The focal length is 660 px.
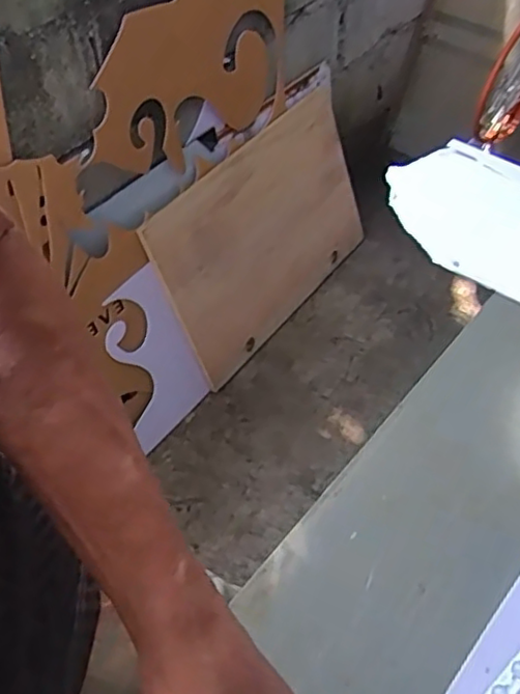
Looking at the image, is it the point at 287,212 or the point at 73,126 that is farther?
the point at 287,212

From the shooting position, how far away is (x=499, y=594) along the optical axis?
0.456m

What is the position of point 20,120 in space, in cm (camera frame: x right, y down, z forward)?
(-35.6, -33.5, 94.6)

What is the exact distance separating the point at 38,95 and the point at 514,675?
0.904 m

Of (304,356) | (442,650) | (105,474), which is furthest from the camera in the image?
(304,356)

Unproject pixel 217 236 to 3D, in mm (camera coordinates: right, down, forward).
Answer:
(-88, -227, 1332)

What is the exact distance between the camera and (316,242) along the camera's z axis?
1.441 metres

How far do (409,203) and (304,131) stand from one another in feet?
2.722

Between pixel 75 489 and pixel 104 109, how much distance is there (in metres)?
0.858

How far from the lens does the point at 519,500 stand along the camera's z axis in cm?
50.2

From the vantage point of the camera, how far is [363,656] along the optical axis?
43.9 centimetres

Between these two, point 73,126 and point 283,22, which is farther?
point 283,22

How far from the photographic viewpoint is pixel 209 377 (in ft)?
4.695

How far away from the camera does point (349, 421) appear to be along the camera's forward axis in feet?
4.602

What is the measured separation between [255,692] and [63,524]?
0.371 ft

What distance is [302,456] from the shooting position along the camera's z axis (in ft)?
4.458

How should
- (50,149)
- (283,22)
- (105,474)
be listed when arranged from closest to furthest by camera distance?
(105,474) < (50,149) < (283,22)

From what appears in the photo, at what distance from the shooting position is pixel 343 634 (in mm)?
448

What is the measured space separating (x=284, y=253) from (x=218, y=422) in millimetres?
384

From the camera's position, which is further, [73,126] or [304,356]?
[304,356]

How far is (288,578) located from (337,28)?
4.416ft

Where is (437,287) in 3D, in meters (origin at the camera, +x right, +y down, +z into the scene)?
(0.431, -0.146, 1.615)

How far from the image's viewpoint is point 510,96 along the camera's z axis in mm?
1490
